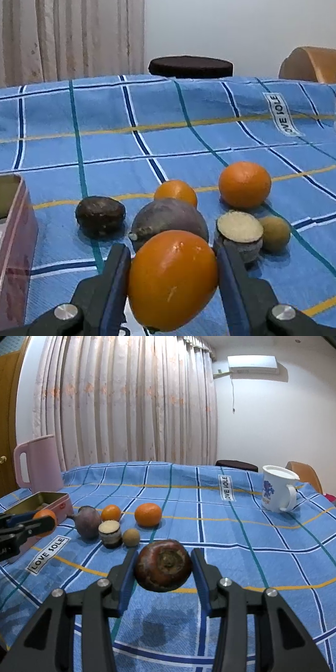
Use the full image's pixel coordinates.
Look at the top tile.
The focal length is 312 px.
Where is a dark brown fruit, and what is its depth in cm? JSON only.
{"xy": [100, 217], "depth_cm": 22.4}
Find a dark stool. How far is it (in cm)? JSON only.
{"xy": [191, 66], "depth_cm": 207.4}
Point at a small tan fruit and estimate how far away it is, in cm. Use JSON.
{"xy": [275, 233], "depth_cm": 21.5}
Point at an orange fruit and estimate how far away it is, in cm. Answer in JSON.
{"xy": [172, 280], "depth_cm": 10.2}
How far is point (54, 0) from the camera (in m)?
1.350
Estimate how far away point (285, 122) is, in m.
0.467
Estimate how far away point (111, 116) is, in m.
0.421
